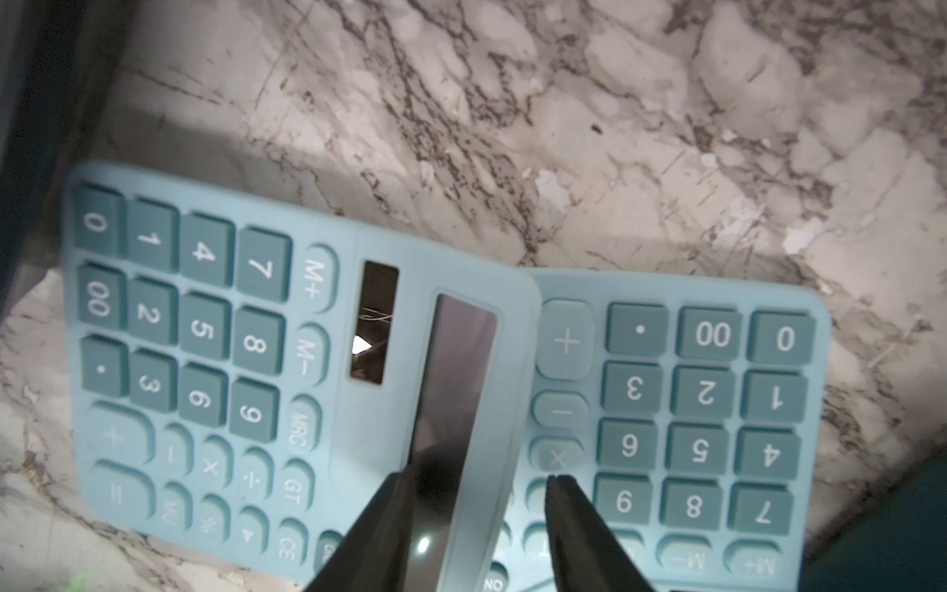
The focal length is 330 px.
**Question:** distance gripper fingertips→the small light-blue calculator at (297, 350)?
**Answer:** 64 mm

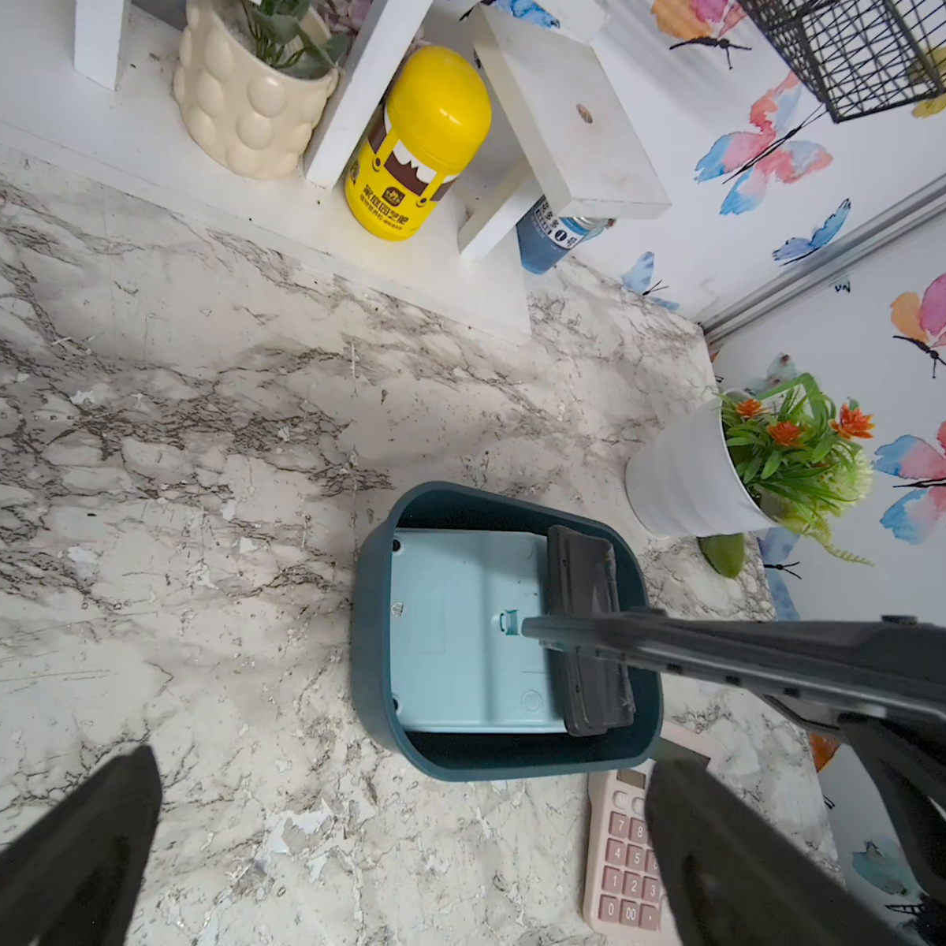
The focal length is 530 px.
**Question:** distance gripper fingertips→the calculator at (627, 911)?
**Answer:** 407 mm

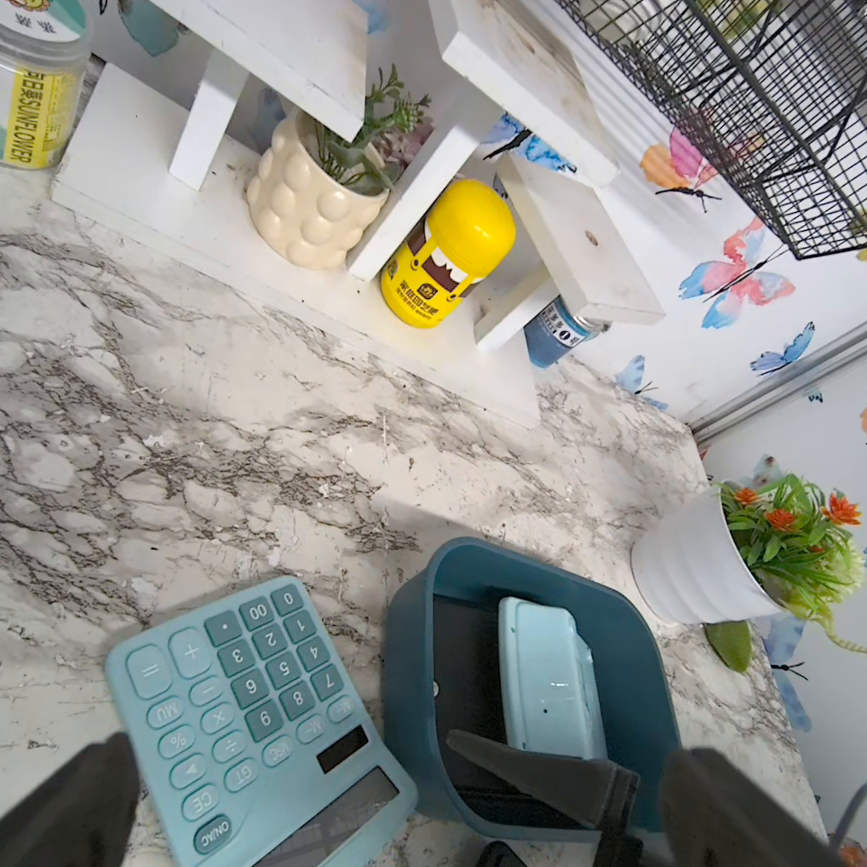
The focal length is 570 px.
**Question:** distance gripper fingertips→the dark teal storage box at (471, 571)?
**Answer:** 326 mm

